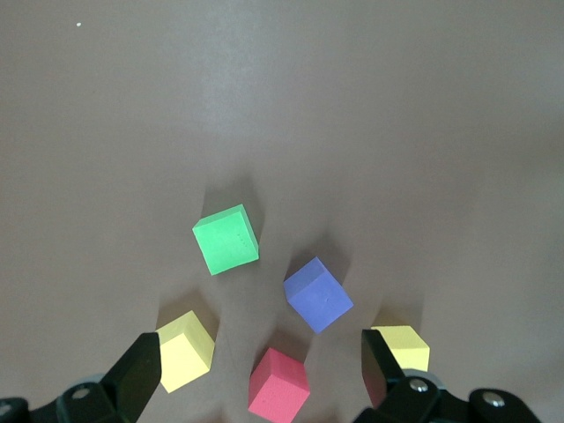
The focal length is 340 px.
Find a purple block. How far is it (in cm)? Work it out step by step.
Pixel: (315, 295)
Endpoints: (297, 271), (334, 319)
Apparent size = √((334 − 297)² + (319 − 271)²) = 61 px
Physical size ≈ 7.9 cm
Distance = focal length × physical size ÷ apparent size = 340 × 7.9 ÷ 61 = 44.0 cm
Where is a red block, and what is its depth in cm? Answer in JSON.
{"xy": [278, 387], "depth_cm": 43.5}
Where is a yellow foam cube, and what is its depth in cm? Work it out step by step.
Pixel: (187, 345)
Endpoints: (166, 324), (196, 377)
Apparent size = √((196 − 166)² + (377 − 324)²) = 61 px
Physical size ≈ 8.1 cm
Distance = focal length × physical size ÷ apparent size = 340 × 8.1 ÷ 61 = 45.1 cm
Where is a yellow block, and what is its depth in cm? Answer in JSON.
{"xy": [410, 350], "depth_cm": 44.0}
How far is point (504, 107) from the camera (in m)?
0.46
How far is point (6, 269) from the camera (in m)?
0.44
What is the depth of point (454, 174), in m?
0.47
